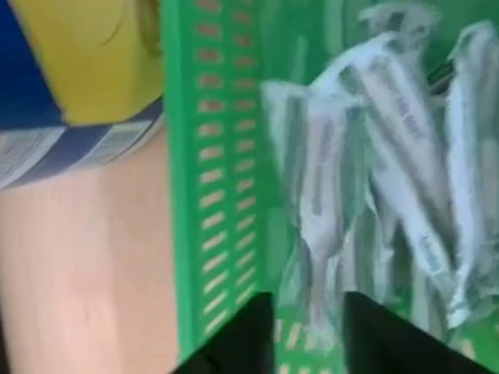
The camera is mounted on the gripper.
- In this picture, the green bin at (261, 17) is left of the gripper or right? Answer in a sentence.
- To center on the green bin at (261, 17), the arm must translate left.
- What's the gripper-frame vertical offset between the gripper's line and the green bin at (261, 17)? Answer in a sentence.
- Measured in the wrist cam image, the green bin at (261, 17)'s vertical distance from the end effector's aim line is 6.8cm up.
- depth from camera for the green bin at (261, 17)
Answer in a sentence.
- The distance between the lens and the green bin at (261, 17) is 15.9cm.
